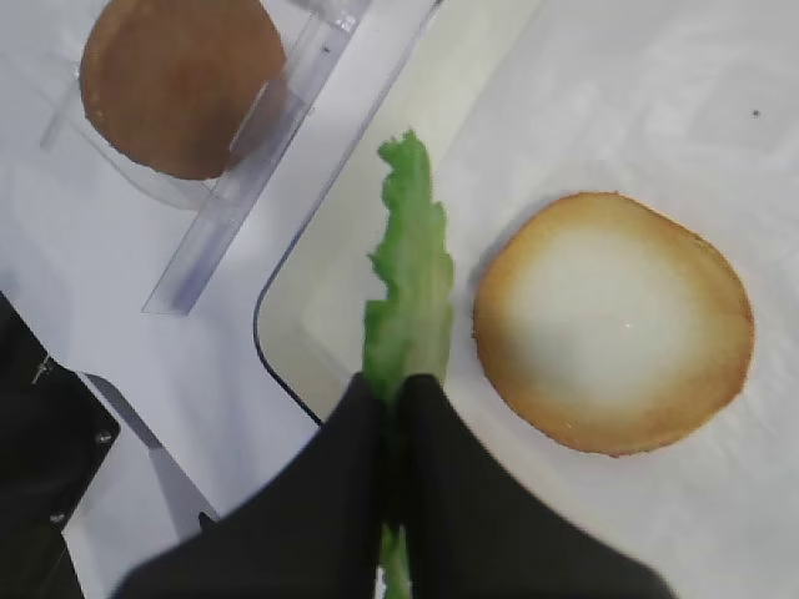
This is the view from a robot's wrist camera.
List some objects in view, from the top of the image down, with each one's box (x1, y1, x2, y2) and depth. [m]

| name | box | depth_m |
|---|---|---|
| round bread slice | [80, 0, 286, 180] | 0.268 |
| white parchment paper | [436, 0, 799, 599] | 0.234 |
| clear plastic container | [12, 0, 371, 314] | 0.322 |
| white tray | [256, 0, 539, 419] | 0.308 |
| round bread slice | [473, 192, 754, 455] | 0.226 |

